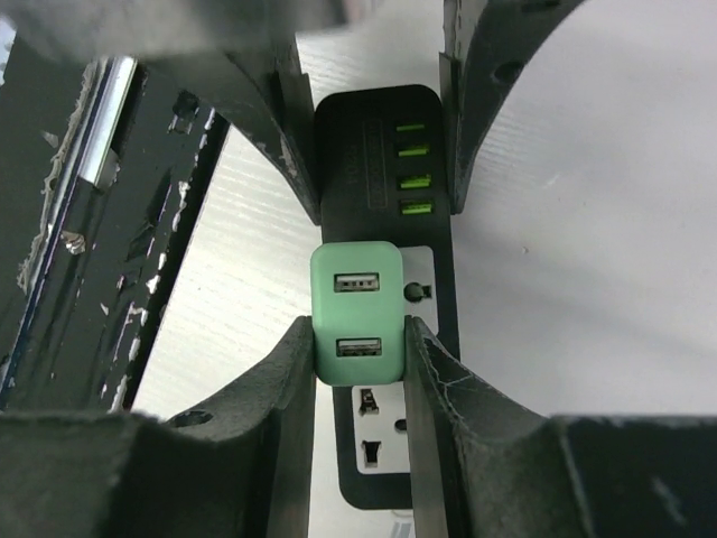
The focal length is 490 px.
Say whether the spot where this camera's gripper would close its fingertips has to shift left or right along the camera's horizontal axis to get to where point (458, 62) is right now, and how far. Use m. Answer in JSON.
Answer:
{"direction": "right", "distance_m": 0.026}

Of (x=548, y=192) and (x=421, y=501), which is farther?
(x=548, y=192)

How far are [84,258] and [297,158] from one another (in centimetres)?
14.9

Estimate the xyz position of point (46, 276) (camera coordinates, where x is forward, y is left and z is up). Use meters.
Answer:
(0.246, 0.158, -0.004)

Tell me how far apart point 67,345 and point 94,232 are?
0.193 ft

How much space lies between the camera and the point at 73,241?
244 millimetres

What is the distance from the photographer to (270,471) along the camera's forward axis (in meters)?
0.070

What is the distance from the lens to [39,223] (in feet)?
0.802

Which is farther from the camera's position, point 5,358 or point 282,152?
point 5,358

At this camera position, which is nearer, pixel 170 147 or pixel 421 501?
pixel 421 501

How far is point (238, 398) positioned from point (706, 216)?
214 millimetres

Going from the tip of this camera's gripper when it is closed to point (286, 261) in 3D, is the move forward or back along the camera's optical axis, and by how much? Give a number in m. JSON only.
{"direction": "forward", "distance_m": 0.082}

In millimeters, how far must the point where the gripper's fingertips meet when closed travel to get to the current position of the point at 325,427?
99

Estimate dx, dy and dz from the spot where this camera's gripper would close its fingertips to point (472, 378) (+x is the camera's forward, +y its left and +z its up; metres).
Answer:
(-0.055, -0.022, -0.004)

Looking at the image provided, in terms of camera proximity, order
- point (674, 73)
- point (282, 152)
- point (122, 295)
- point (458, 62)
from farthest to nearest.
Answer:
point (122, 295) → point (674, 73) → point (282, 152) → point (458, 62)

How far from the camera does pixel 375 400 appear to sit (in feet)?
0.582

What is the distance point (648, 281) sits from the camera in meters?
0.209

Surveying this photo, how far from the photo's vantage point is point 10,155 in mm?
246

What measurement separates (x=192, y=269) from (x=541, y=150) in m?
0.173

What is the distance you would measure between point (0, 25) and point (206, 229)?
0.152 meters

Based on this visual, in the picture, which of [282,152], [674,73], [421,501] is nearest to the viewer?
[421,501]

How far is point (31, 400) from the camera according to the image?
0.248 m

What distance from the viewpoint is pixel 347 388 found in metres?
0.177

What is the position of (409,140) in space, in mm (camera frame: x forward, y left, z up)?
(181, -19, 48)

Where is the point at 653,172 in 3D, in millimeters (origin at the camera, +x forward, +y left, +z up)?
(208, -129, 42)

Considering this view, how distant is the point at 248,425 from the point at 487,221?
0.172 meters

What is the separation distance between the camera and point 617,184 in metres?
0.210
